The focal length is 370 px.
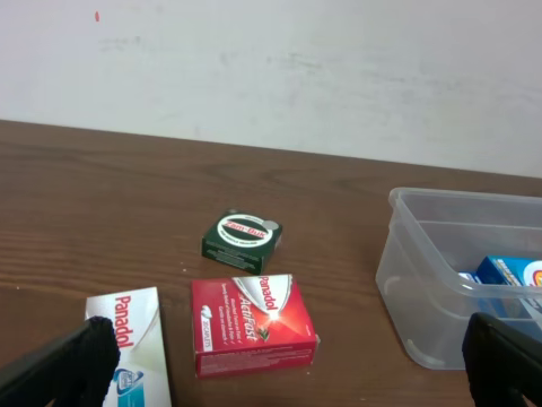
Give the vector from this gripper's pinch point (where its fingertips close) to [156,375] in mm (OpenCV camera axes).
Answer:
(-73, 73, 134)

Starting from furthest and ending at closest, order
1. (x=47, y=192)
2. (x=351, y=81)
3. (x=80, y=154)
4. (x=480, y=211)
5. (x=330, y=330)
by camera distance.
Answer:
(x=351, y=81) > (x=80, y=154) > (x=47, y=192) > (x=480, y=211) > (x=330, y=330)

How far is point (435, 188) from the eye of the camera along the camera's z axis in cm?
57.4

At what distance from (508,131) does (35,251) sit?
705 millimetres

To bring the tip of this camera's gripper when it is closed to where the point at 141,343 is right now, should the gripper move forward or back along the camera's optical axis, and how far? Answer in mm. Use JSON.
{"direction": "forward", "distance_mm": 152}

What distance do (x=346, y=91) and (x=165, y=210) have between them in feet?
1.10

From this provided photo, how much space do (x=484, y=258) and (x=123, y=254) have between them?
14.31 inches

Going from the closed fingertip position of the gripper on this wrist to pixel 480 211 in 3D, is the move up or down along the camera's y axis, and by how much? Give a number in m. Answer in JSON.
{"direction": "up", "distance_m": 0.026}

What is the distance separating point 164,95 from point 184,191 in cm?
18.9

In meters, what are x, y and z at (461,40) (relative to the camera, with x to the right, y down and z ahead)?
(0.285, -0.244, 0.537)

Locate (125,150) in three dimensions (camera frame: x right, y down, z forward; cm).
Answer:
(-21.5, -7.8, 55.0)

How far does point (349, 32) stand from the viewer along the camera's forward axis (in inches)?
20.79

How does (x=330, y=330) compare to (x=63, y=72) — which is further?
(x=63, y=72)

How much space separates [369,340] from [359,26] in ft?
1.42

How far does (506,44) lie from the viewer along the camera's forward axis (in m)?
0.54

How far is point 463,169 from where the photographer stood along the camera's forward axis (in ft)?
2.14

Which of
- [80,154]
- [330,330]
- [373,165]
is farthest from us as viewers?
[373,165]

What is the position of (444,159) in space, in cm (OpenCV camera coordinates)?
(30.9, -7.7, 64.1)

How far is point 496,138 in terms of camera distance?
62.1cm

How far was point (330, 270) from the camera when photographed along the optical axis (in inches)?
14.78

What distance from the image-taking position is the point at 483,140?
62.3 cm

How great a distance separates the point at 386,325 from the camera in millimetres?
323

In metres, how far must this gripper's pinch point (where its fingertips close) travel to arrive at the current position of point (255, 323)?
0.18

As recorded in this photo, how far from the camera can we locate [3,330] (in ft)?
0.90

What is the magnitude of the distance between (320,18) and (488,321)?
52.3cm

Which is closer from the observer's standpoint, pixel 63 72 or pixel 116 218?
pixel 116 218

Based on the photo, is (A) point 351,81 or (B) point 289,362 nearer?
(B) point 289,362
